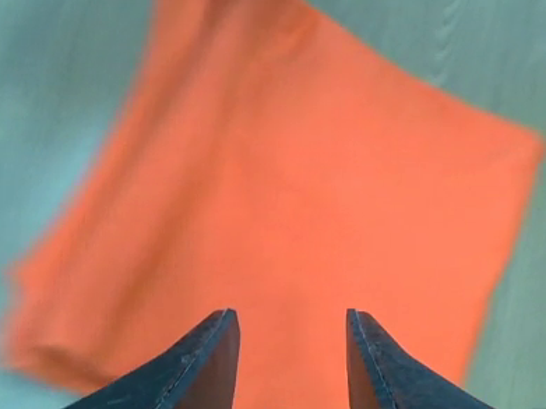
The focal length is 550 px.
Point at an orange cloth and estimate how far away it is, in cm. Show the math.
Position in the image: (282, 179)
Opposite edges: (104, 150), (474, 341)
Size in pixels = sqrt((474 - 104)**2 + (341 - 150)**2) = 416 px
Real size ~ 21.0 cm
Depth = focal length * real size / size in pixels = 550 * 21.0 / 416 = 27.8 cm
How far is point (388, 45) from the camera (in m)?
0.34
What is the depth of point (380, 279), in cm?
29.3
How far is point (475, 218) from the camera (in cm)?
33.1
